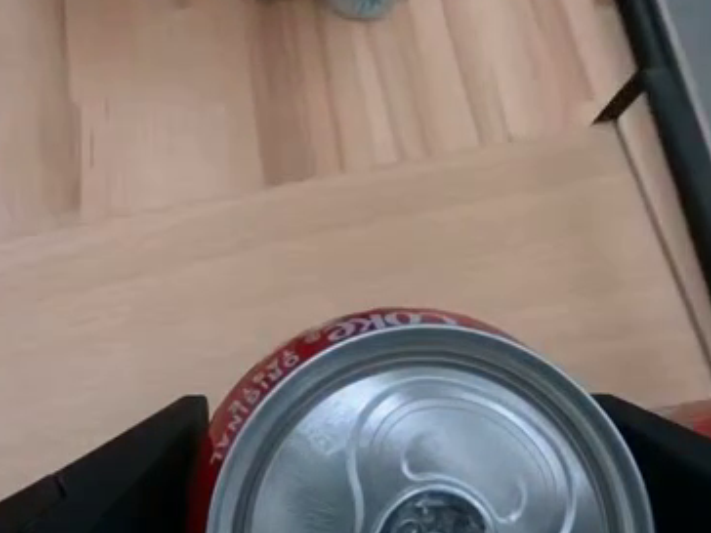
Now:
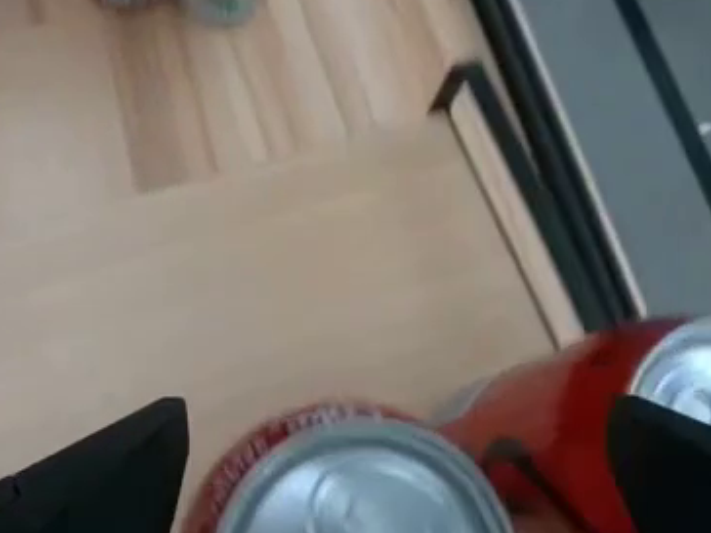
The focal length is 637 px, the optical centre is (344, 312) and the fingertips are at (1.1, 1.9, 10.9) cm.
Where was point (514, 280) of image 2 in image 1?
[678, 305]
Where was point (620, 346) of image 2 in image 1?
out of view
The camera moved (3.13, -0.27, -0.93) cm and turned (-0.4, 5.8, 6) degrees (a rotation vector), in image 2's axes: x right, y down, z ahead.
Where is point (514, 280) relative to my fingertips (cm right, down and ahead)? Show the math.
Same point in image 1: (678, 305)
Lens distortion: small
With the camera's turn undone = (678, 305) rotated by (0.4, -5.8, -6) degrees = (597, 271)
Parallax in x = 597 - 514 = 83 px
Pixels from centre = 597 - 344 = 253 px
Depth = (focal length * move right - pixels from centre * move ahead) / parallax = (637 * 3.13 - 253 * (-0.93)) / 83 = (1993.81 - (-235.29)) / 83 = 2229.1 / 83 = 26.9 cm
Right of the camera = (x - centre x) * depth / focal length = (514 - 344) * 26.9 / 637 = 7.2 cm
Down from the camera = (y - centre y) * depth / focal length = (280 - 312) * 26.9 / 637 = -1.4 cm
From the fingertips = (right, down, depth) - fingertips = (7.2, -1.4, 26.9) - (1.1, 1.9, 10.9) = (6.1, -3.3, 16.0) cm
Between the fingers? no
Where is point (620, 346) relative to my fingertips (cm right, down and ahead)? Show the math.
Same point in image 1: out of view, so can't triangulate
Depth ≈ 13.9 cm
Right of the camera = (x - centre x) * depth / focal length = (620 - 344) * 13.9 / 637 = 6.0 cm
Down from the camera = (y - centre y) * depth / focal length = (346 - 312) * 13.9 / 637 = 0.7 cm
From the fingertips = (right, down, depth) - fingertips = (6.0, 0.7, 13.9) - (1.1, 1.9, 10.9) = (4.9, -1.2, 3.0) cm
Between the fingers? no
